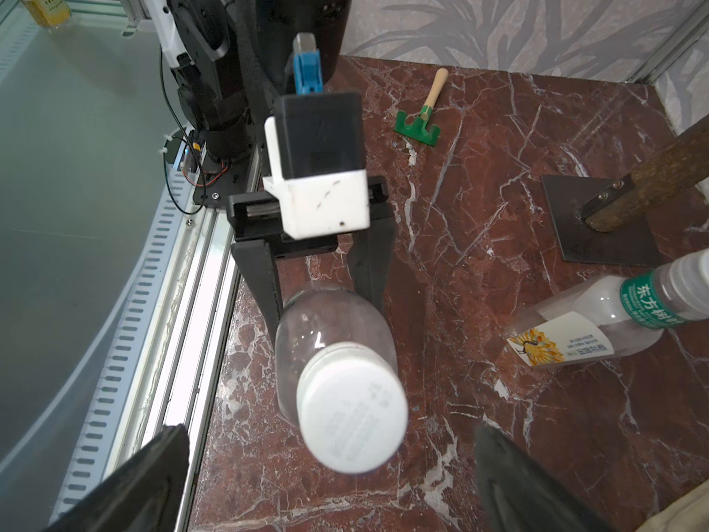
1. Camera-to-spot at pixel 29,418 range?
Its depth is about 301 millimeters.
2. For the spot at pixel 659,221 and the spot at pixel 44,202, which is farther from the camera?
The spot at pixel 659,221, I'd say.
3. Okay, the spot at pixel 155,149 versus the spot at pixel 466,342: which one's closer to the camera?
Pretty sure it's the spot at pixel 466,342.
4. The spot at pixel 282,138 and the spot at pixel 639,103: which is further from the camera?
The spot at pixel 639,103.
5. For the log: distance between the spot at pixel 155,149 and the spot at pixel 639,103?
859 millimeters
